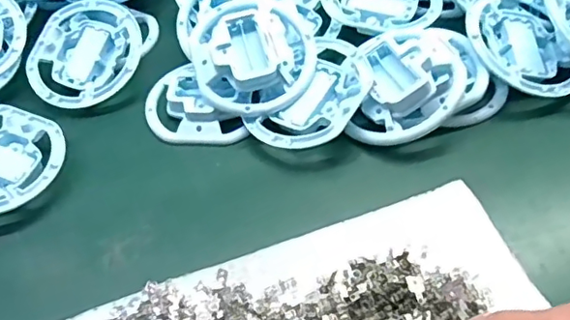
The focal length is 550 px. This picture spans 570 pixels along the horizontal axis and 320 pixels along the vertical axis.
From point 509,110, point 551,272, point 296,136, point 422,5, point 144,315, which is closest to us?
point 144,315

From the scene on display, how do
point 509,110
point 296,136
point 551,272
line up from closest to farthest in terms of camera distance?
1. point 551,272
2. point 296,136
3. point 509,110

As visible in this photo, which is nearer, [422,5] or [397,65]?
[397,65]

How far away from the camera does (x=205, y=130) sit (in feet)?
1.454

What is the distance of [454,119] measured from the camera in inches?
17.71

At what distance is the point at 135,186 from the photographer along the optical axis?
42.3cm

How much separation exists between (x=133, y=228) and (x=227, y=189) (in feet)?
0.246

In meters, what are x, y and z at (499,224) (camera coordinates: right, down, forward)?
(0.147, 0.044, 0.392)

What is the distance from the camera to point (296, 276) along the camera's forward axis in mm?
353

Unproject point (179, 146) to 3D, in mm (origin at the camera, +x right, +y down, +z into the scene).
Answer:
(-85, -11, 440)

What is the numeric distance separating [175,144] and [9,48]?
19.3cm

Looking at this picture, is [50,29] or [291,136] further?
[50,29]

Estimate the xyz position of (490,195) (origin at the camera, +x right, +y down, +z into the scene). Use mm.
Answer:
(145, 25, 405)

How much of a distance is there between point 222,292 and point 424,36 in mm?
258

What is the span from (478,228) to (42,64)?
39.0cm

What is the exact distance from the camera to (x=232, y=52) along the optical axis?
437mm

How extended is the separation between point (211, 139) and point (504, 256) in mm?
226

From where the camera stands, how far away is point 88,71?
487 mm

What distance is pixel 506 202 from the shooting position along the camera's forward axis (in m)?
0.401

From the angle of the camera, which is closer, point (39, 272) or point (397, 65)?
point (39, 272)

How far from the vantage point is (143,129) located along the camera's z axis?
458 mm

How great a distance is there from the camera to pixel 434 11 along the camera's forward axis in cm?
50.4

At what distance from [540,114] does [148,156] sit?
318 millimetres
